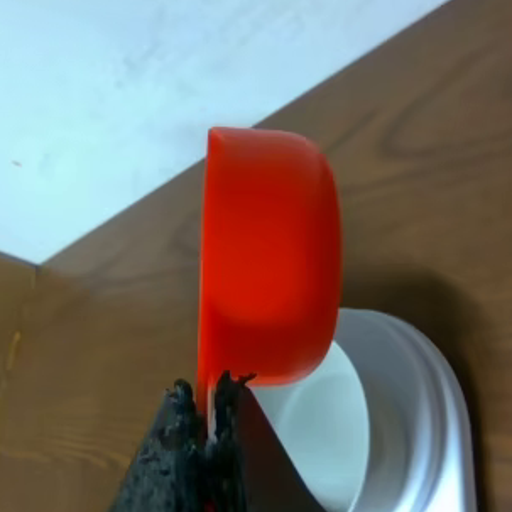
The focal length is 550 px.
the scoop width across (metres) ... 0.027
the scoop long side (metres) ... 0.051
